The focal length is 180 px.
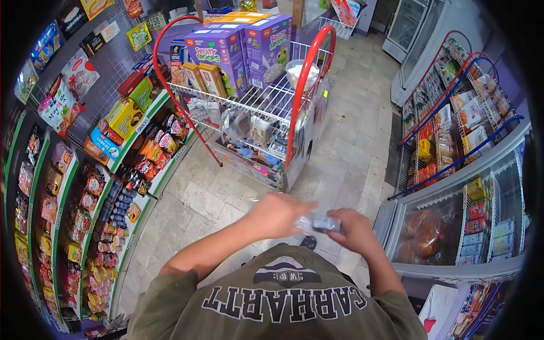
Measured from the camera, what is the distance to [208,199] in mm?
1396

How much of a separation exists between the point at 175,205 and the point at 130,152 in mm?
659

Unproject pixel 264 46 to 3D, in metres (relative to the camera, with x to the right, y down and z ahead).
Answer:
(-0.019, -0.381, 0.421)

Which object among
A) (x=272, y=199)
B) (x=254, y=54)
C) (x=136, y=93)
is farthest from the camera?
(x=136, y=93)

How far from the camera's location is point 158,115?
1.261 metres

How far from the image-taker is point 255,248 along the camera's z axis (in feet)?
4.018

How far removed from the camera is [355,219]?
1.101ft

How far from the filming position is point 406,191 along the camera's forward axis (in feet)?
4.195

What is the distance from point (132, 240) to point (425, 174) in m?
2.511

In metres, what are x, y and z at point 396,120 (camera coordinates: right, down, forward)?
(1.588, -0.663, 1.694)

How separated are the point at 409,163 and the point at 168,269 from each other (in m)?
2.062

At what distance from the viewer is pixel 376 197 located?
138.1 cm

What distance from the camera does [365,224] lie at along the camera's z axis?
12.89 inches

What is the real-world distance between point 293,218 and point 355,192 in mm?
1260

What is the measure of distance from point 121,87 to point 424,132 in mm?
2520

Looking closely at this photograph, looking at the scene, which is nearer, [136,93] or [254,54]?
[254,54]

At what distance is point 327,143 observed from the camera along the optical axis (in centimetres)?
159.1

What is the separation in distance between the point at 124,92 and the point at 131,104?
15.0 cm

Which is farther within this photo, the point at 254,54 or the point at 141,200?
the point at 141,200

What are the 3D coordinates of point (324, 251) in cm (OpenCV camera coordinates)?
(41.4, 59.2, 118.7)

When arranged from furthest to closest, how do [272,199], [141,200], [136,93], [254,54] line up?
[141,200] → [136,93] → [254,54] → [272,199]

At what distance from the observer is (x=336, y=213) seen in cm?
35.6
